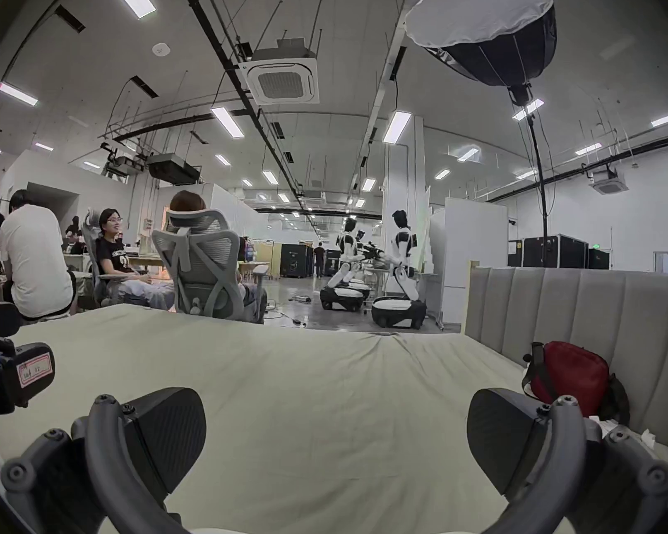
### Which of these two is further from the camera: the spot at (188, 110), the spot at (394, 217)? Tell me briefly.
Looks like the spot at (188, 110).

### Depth to the spot at (226, 390), please. Tell me briefly.
1.6 feet, roughly.

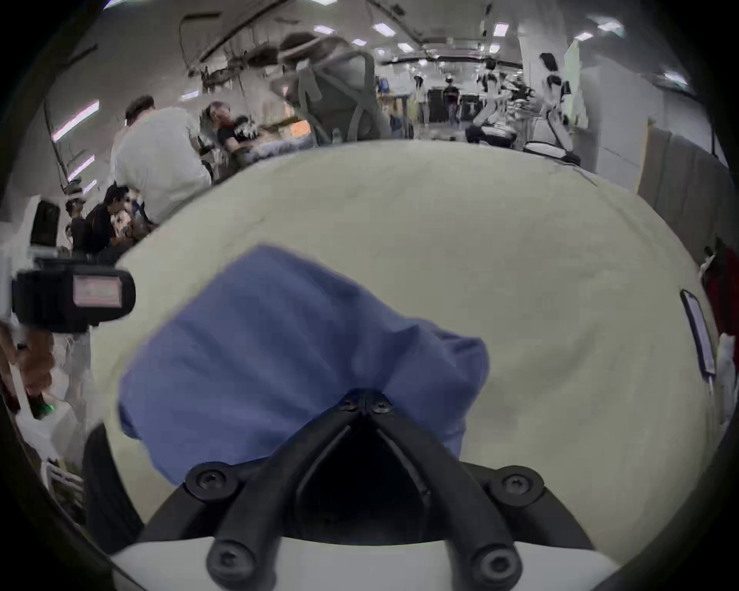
### Which of these two is further from the camera: the spot at (303, 333), the spot at (407, 134)? Tell me briefly.
Looks like the spot at (407, 134).

### Depth to the spot at (317, 316), please. Tell me briefly.
0.3 feet, roughly.

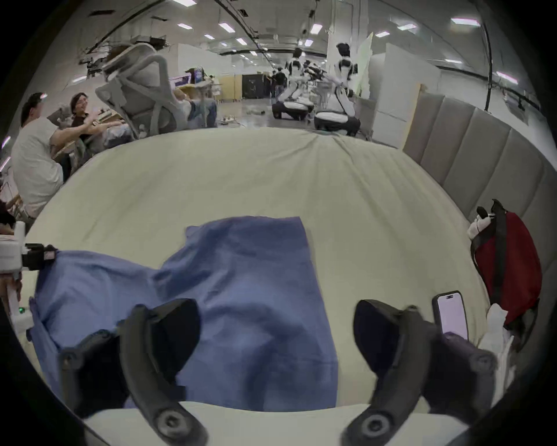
### Which of these two is further from the camera: the spot at (357, 257), the spot at (242, 113)? Tell me briefly.
Looks like the spot at (242, 113).

### Depth to the spot at (145, 266), please. Tell me briefly.
0.6 feet, roughly.

